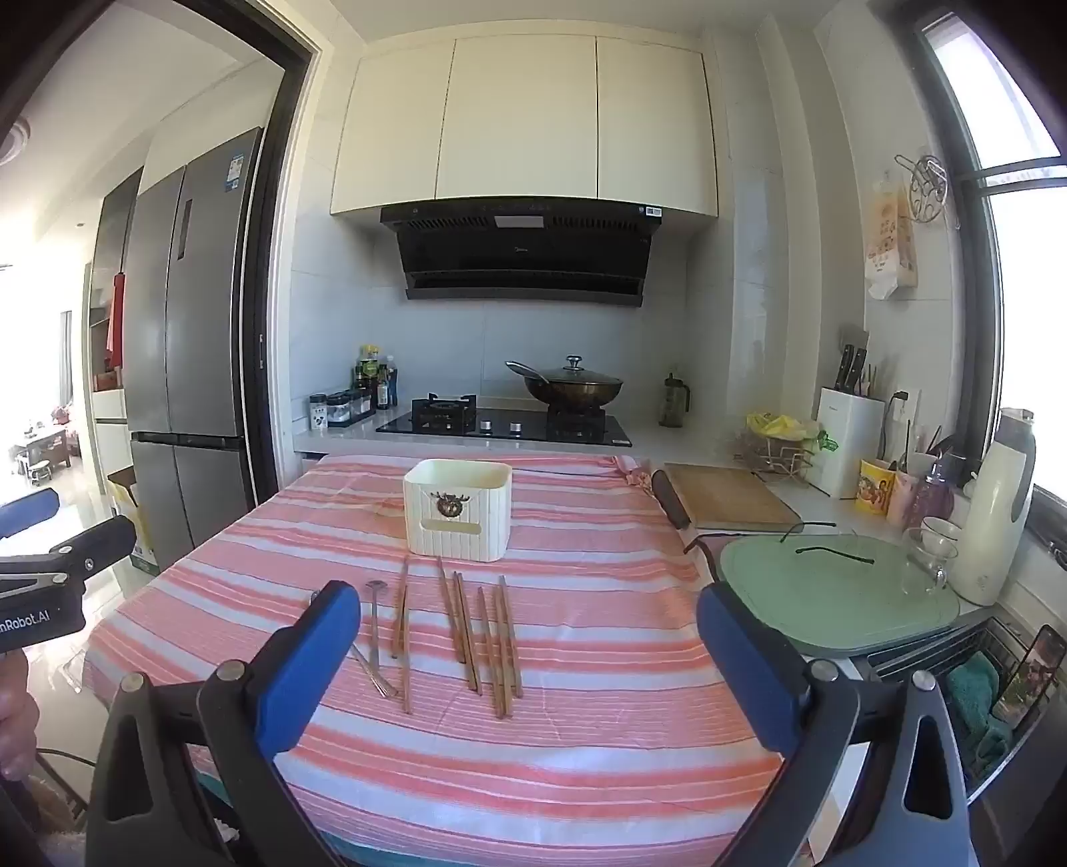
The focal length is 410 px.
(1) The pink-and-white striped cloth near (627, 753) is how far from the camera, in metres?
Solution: 0.294 metres
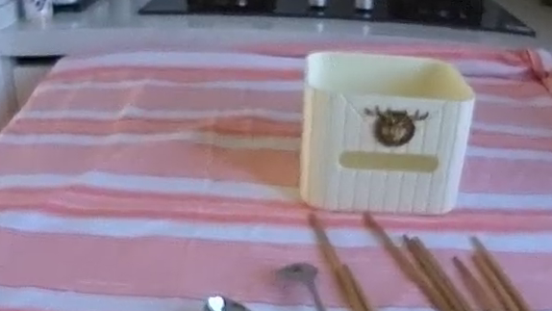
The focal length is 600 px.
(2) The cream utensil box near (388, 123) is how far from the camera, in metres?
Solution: 0.527 metres
